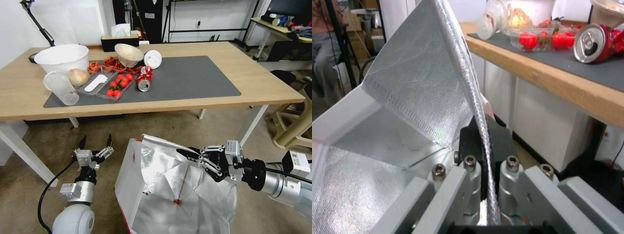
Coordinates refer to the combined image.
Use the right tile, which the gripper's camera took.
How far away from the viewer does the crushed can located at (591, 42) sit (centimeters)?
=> Its depth is about 28.9 centimeters.
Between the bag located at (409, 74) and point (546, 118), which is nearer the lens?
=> The bag located at (409, 74), I think.
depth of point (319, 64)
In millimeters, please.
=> 1306 millimeters from the camera.
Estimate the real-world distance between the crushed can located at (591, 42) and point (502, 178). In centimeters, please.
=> ~31.6 centimeters
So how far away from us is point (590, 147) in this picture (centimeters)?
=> Estimated at 94.6 centimeters.
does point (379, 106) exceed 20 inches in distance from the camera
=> no
